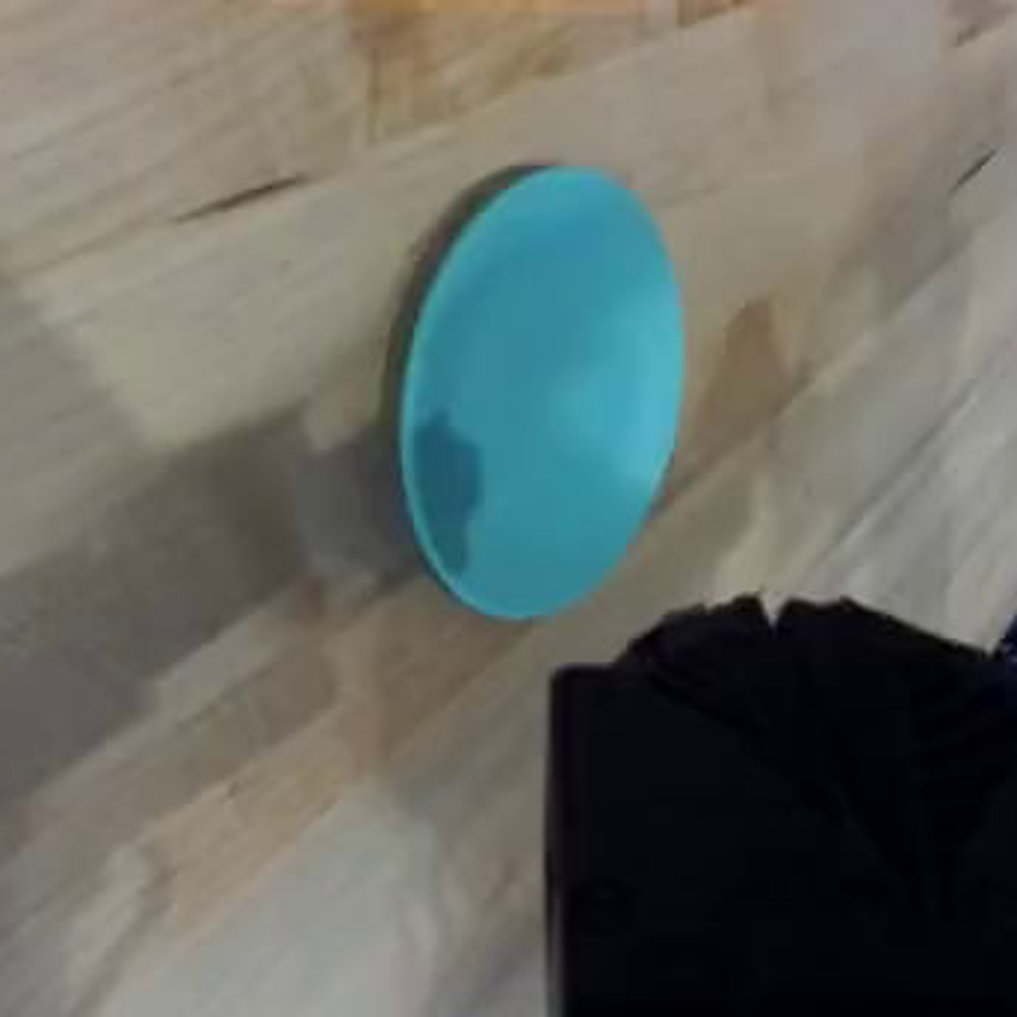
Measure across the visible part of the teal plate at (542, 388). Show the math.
True size: about 11.4 cm
Opposite edges: (541, 169), (541, 616)
Size in the image = 616 - 169 = 447 px
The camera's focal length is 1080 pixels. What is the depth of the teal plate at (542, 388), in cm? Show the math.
Distance = focal length * true size / size in the image = 1080 * 11.4 / 447 = 27.5 cm
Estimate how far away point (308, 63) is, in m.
0.206
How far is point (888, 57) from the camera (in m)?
0.402
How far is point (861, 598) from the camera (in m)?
0.508
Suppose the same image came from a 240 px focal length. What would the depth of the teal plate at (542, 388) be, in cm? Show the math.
Distance = focal length * true size / size in the image = 240 * 11.4 / 447 = 6.1 cm
